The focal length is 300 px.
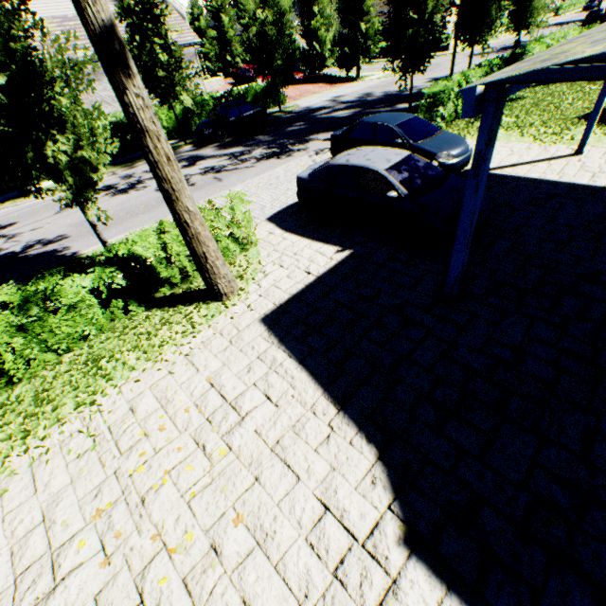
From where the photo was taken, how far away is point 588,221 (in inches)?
271

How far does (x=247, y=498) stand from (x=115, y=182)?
1678cm

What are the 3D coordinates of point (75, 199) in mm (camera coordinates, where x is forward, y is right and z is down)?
(7031, -5284, -2406)

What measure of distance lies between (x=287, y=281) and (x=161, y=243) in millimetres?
3048

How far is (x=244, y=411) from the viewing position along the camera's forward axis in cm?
451

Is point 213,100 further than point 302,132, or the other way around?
point 213,100

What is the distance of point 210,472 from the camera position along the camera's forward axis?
3.91m

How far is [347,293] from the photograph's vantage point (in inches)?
244

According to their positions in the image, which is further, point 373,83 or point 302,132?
point 373,83

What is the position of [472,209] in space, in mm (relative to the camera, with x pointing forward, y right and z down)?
(4547, 2536, -1400)

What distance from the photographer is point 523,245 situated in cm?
655

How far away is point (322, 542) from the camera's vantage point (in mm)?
3213

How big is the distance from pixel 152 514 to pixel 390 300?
4.88 meters

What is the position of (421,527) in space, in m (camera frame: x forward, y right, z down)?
(3.18, 1.25, 2.36)

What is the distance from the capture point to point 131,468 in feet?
13.5

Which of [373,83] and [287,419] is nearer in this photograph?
[287,419]

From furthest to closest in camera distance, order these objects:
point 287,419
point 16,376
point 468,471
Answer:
point 16,376, point 287,419, point 468,471

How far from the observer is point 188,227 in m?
5.56

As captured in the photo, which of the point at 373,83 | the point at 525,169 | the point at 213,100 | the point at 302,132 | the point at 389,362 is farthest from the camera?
the point at 373,83

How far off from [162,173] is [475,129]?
1382cm

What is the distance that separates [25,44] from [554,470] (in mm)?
11024

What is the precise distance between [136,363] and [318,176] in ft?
20.1

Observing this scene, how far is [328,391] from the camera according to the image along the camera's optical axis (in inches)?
179
